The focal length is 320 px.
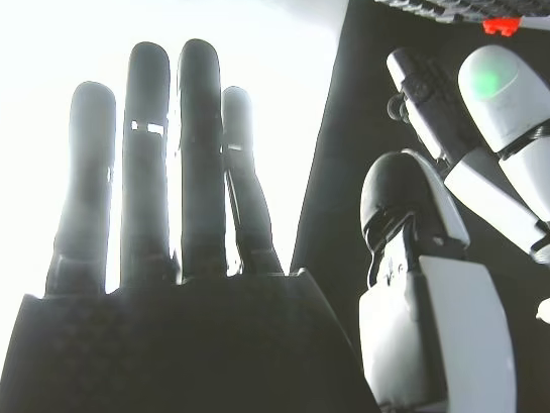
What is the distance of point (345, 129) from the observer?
20.48 inches

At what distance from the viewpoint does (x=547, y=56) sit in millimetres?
450

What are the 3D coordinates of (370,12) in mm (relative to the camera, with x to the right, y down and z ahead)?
(138, -280, 481)

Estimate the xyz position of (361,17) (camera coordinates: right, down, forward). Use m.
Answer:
(0.125, -0.272, 0.480)

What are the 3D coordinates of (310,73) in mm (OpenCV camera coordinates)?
(50, -189, 474)

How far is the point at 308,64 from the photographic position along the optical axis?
1.530 ft

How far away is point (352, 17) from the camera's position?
1.559 ft

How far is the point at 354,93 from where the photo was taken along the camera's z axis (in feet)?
1.665

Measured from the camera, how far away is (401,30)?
0.504 meters

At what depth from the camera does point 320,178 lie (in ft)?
1.743

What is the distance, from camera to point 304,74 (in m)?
0.469

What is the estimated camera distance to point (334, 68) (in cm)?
49.0
